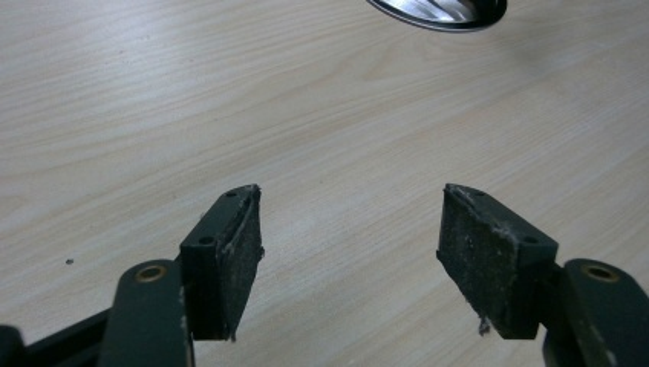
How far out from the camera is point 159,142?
0.181 meters

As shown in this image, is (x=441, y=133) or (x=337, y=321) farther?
(x=441, y=133)

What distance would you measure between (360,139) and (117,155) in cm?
13.5

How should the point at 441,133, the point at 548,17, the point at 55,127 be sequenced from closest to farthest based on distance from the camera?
the point at 55,127, the point at 441,133, the point at 548,17

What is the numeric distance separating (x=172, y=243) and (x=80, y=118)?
0.312 ft

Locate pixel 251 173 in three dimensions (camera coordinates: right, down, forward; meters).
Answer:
(-0.039, -0.006, 0.180)

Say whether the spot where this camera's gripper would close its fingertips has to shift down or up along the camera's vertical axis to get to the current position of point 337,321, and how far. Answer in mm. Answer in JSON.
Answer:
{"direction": "down", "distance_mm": 53}

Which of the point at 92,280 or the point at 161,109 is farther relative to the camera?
the point at 161,109

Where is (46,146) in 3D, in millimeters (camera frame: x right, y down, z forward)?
(-144, -20, 170)

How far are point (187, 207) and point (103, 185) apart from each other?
0.043 meters

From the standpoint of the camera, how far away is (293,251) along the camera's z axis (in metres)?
0.160

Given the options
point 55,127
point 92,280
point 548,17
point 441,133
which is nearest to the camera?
point 92,280

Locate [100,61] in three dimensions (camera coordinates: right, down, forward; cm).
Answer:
(-13.9, -7.6, 20.4)

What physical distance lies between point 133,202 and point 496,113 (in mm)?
234

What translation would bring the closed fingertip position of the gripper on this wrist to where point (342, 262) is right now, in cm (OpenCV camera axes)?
(-0.1, 3.0, 4.7)

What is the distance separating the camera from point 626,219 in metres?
0.201

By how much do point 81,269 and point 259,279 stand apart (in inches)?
2.94

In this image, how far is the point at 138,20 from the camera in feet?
0.747

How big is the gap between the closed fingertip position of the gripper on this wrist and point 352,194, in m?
0.069

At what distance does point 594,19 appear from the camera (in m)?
0.329

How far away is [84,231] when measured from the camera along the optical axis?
14.9 centimetres

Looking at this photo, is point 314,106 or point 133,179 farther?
point 314,106

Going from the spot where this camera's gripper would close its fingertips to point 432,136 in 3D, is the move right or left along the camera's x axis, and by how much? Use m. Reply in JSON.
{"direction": "right", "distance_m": 0.060}

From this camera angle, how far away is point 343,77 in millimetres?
230

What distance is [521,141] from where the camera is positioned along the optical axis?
0.224 m

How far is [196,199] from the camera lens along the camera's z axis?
6.55 inches

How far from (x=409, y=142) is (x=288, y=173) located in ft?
0.263
